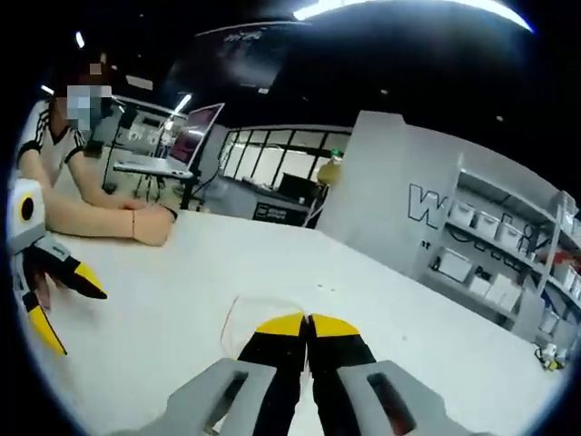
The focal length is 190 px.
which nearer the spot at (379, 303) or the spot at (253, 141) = The spot at (379, 303)
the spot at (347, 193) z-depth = 9 ft
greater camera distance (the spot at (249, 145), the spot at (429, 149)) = The spot at (249, 145)
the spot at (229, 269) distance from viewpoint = 1 ft
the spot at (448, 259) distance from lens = 5 ft
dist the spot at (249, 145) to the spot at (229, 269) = 18 ft
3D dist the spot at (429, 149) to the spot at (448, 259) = 5 ft
